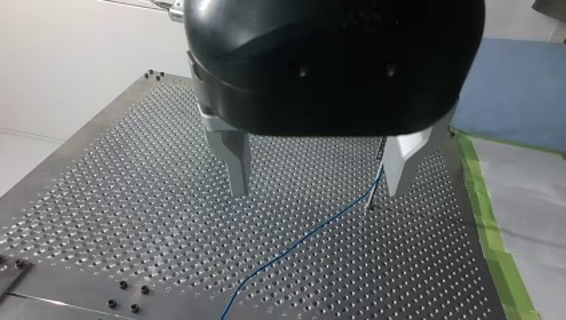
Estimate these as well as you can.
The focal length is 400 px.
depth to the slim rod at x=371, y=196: 738mm.
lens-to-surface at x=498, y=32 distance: 1495mm.
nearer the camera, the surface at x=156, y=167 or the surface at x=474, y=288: The surface at x=474, y=288.
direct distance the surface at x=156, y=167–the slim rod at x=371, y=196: 401mm.
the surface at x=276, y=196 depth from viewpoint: 736mm.
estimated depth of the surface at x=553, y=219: 812mm.
